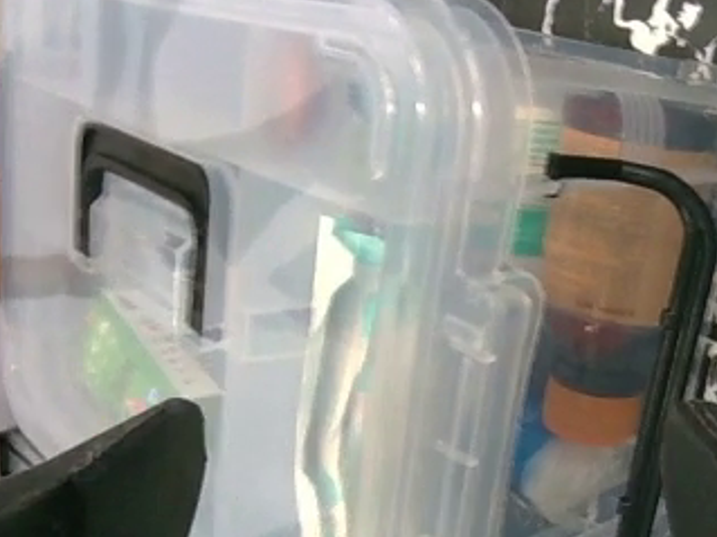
For this image, determine the depth of point x=340, y=113. I need it in centimeters. Answer in a sentence.
Answer: The estimated depth of point x=340, y=113 from the camera is 17.1 centimeters.
Check whether the distance from the camera to point x=349, y=326 is below 24 centimeters.
Answer: Yep
Tell me the distance between point x=412, y=131 and point x=340, y=113. I need it in centimeters. Answer in a sentence.
Answer: The direct distance between point x=412, y=131 and point x=340, y=113 works out to 2.1 centimeters.
